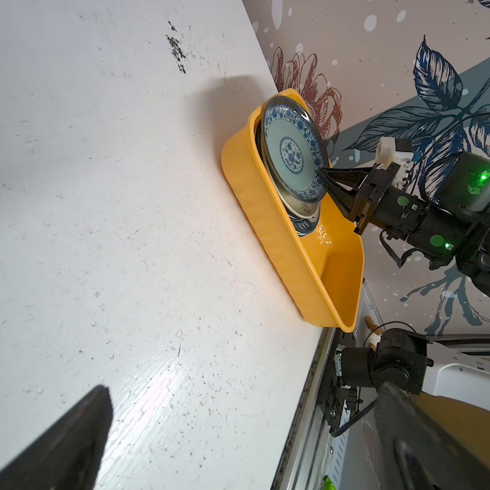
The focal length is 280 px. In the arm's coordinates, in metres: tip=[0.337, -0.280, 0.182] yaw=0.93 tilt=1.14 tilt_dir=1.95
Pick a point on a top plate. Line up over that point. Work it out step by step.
Top plate: pixel (292, 136)
Spot straight below the gripper: (61, 385)
Offset right in the image ~ 0.224 m
Offset up in the image ~ 0.320 m
Image right, in the arm's axes = (cos(yaw), sin(yaw)) = (cos(0.93), sin(0.93)) = (0.598, 0.802)
Image up, in the arm's axes = (-sin(yaw), cos(yaw)) = (-0.802, 0.598)
Move = offset right * image right + offset up * image up = 0.224 * (0.598, 0.802) + 0.320 * (-0.802, 0.598) = (-0.123, 0.371) m
Goal = tip + move = (0.337, -0.280) + (-0.123, 0.371) = (0.214, 0.091) m
Length of the move = sqrt((-0.123)**2 + 0.371**2) = 0.391 m
Already lined up (within 0.02 m)? 0.391 >= 0.02, so no
